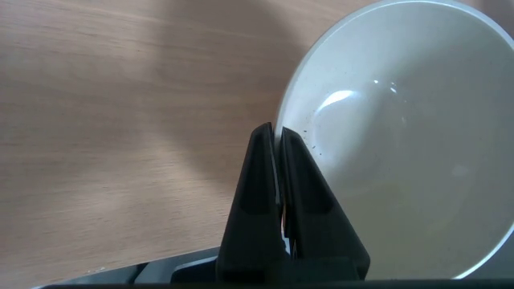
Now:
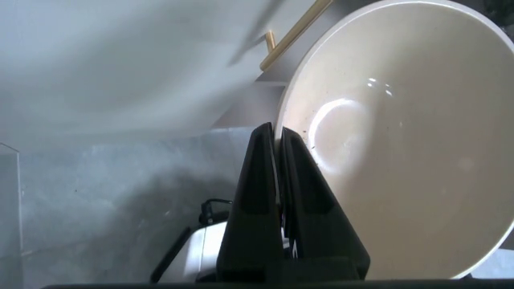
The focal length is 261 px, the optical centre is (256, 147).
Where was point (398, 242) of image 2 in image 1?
out of view
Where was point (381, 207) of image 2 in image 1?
out of view
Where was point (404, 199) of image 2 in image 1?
out of view
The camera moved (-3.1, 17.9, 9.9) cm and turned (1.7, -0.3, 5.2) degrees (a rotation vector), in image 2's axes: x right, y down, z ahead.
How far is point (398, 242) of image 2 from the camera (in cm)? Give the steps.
In image 1: out of view, so can't triangulate
Depth ~ 16.3 cm
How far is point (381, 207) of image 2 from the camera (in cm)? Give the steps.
In image 1: out of view, so can't triangulate
Depth ~ 17.4 cm
